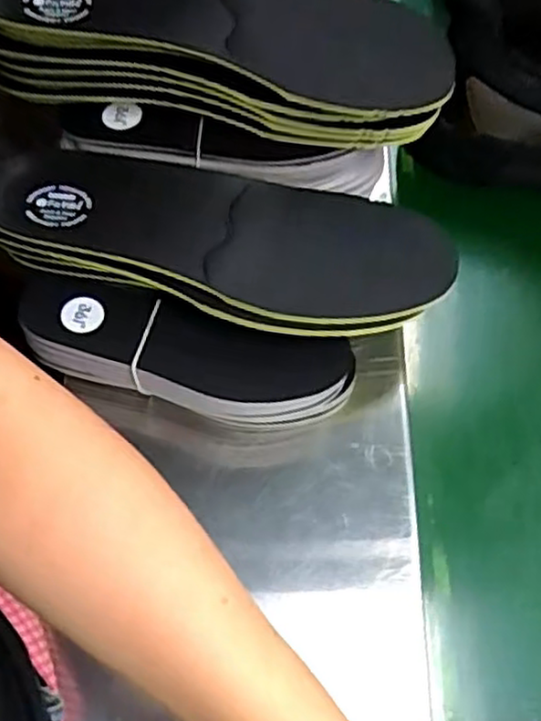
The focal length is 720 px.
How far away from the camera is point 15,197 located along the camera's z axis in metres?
0.443

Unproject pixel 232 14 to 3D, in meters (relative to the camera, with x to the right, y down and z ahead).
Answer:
(-0.026, -0.211, 0.467)

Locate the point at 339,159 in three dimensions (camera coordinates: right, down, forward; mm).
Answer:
(43, -127, 486)

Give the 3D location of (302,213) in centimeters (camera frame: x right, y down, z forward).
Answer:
(1.9, -9.1, 47.3)

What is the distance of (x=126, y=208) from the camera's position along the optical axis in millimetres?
470

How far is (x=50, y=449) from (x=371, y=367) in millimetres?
300

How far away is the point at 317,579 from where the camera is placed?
433mm

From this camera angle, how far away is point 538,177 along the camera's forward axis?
1.957 ft

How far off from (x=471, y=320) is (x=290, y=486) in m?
0.210

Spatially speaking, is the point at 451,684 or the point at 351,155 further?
the point at 351,155

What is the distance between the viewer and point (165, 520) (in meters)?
0.254

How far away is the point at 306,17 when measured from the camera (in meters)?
0.473

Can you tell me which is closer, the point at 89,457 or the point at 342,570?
the point at 89,457

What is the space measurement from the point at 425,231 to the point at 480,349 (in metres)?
0.138

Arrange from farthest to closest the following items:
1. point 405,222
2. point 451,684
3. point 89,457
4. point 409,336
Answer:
point 409,336 > point 405,222 > point 451,684 > point 89,457

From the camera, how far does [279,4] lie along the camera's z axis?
47.8 cm

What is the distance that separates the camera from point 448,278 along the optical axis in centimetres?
44.9

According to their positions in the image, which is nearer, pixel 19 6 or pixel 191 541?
pixel 191 541

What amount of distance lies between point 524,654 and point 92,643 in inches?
12.06

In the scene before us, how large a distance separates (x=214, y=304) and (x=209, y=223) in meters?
0.066

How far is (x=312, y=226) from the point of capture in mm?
467

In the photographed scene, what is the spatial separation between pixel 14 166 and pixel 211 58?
0.437ft

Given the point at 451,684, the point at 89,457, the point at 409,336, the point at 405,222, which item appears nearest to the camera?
the point at 89,457
